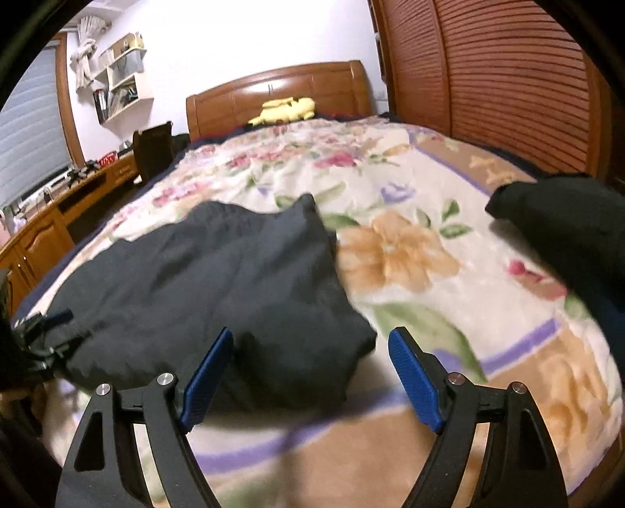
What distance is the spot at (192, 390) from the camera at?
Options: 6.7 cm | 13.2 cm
6.7 cm
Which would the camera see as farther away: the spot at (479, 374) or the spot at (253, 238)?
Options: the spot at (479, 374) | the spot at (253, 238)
the spot at (253, 238)
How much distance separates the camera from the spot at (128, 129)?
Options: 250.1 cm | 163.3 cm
163.3 cm
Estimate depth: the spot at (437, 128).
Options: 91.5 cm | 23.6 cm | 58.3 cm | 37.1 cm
91.5 cm
